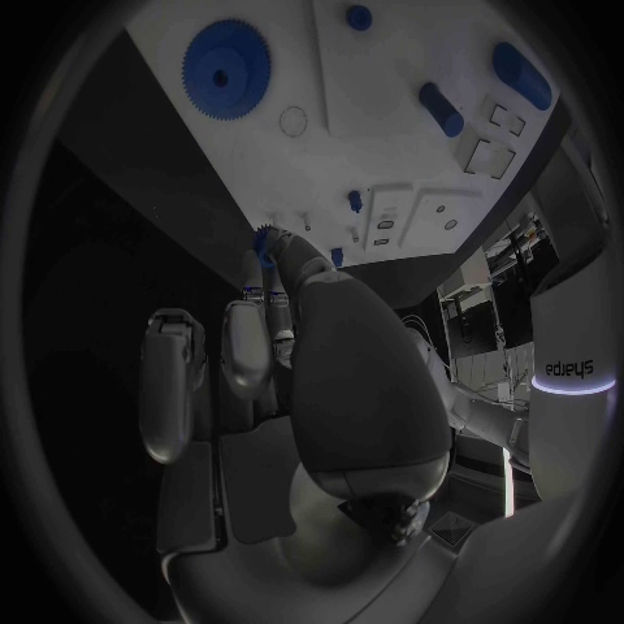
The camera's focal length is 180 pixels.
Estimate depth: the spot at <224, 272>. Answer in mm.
305 millimeters.
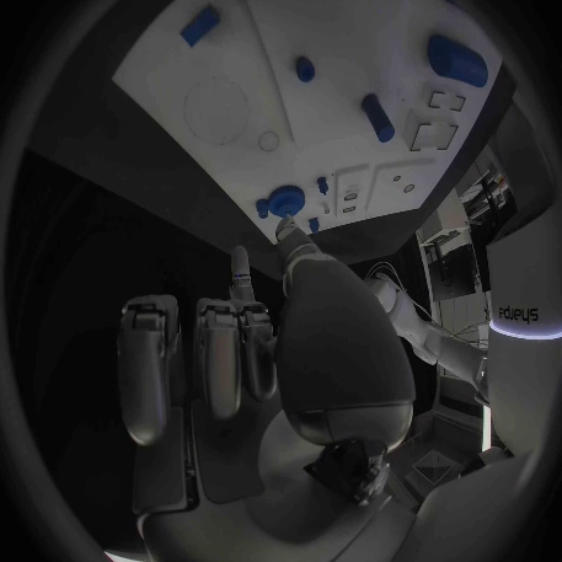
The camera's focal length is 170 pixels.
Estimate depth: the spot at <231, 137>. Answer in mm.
145 millimeters.
